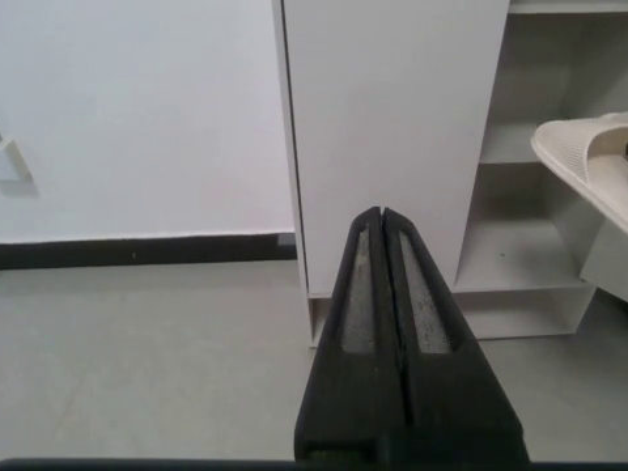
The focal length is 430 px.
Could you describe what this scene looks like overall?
A dark two-fingered gripper points into a plain room with a white wall and a grey floor. Ahead of it stands a pale storage unit with a closed door and open shelves, and a cream, mesh-like item pokes in at the right edge.
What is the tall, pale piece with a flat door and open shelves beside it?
A cabinet
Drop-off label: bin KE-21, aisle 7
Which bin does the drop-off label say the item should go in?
The label says it should go in bin KE-21.
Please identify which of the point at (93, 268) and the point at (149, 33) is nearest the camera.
point at (149, 33)
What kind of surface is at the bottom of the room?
A plain grey floor
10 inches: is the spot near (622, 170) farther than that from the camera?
yes
